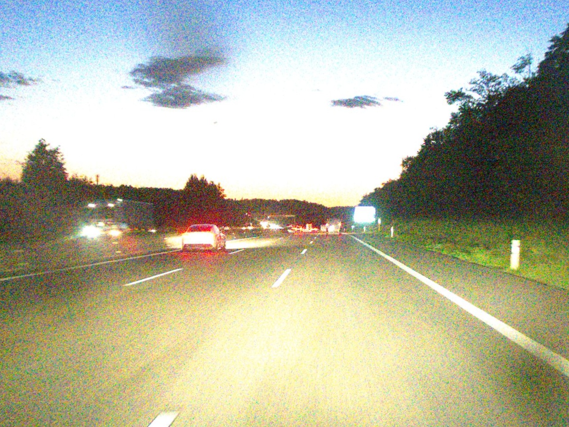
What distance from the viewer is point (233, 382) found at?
716cm

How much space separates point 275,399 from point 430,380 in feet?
5.38

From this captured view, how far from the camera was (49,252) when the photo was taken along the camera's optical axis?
26.3m

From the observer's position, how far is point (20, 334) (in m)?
10.1

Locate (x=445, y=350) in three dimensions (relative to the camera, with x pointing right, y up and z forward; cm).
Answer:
(196, -158, 882)

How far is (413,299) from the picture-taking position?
14760mm

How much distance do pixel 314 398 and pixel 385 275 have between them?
14.6m

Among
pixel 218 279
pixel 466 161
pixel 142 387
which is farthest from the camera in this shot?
pixel 466 161

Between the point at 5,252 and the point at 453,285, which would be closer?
the point at 453,285

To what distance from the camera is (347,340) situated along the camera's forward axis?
31.3 ft

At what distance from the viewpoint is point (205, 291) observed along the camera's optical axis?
1627 cm

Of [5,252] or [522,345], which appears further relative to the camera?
[5,252]

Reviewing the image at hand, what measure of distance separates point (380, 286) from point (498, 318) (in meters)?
5.74

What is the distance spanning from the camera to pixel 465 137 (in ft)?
245

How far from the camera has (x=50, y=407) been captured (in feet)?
20.4

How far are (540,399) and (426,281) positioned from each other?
492 inches

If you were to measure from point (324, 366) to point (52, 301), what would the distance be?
26.2 ft

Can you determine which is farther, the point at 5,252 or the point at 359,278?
the point at 5,252

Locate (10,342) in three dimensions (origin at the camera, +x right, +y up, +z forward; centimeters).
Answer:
(-340, -153, 946)

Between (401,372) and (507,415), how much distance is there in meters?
1.84

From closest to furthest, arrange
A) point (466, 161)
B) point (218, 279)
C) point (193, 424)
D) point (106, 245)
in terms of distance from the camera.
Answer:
point (193, 424) → point (218, 279) → point (106, 245) → point (466, 161)

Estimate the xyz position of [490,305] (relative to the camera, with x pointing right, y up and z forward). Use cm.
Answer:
(388, -166, 1360)

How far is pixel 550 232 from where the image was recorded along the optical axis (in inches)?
1336
